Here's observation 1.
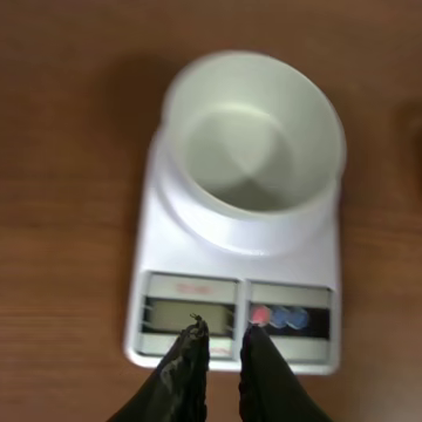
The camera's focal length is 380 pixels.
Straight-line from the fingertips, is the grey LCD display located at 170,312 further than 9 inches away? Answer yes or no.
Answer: No
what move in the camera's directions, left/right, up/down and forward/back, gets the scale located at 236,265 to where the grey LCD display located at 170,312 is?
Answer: Left by 1.8 inches, down by 1.2 inches, back by 0.7 inches
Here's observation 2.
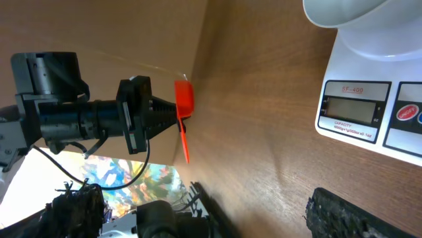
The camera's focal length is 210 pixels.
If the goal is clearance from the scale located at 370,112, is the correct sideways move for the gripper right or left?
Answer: Left
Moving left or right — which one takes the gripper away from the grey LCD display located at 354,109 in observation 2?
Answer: Left
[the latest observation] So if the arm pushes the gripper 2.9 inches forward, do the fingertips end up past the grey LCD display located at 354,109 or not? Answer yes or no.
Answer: No
